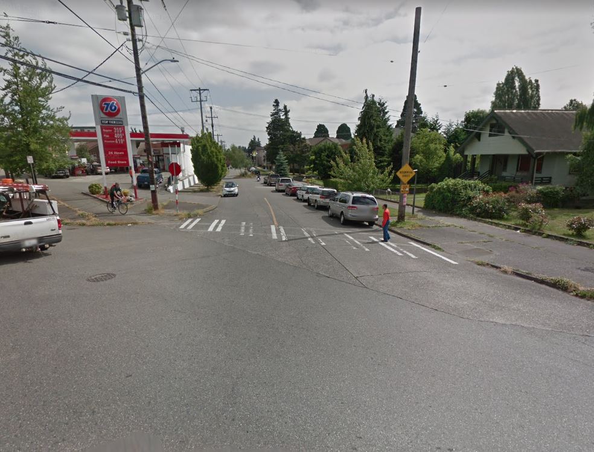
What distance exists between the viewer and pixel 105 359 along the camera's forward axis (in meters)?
3.79

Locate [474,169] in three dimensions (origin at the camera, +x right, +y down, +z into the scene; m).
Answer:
(18.66, -5.89, 31.08)

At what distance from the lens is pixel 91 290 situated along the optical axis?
6.05 metres

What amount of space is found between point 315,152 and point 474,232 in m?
38.5

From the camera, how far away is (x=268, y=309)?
530 cm

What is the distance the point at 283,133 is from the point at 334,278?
243 feet

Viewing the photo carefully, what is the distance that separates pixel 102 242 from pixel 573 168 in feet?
88.4

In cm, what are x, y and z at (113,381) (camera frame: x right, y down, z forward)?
(-211, 178, 340)

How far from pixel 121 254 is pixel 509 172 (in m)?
31.3

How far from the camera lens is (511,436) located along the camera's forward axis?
2.75 metres

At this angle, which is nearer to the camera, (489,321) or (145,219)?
(489,321)

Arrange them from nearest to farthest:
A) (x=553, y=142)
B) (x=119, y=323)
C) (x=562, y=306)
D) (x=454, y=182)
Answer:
(x=119, y=323)
(x=562, y=306)
(x=454, y=182)
(x=553, y=142)

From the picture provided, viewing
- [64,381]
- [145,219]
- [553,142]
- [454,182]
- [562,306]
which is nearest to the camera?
[64,381]

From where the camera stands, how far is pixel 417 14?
527 inches

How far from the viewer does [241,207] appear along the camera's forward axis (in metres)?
21.7

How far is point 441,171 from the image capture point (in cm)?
3500

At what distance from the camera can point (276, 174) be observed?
57.8 metres

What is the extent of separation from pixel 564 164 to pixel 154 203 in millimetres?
30237

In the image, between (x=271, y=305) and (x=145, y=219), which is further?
(x=145, y=219)

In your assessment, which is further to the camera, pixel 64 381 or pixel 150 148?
pixel 150 148

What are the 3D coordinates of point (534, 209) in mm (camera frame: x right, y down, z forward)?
(10895, -775, 13578)

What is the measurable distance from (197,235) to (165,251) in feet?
8.88

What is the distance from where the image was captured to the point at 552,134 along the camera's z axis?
23.8 meters
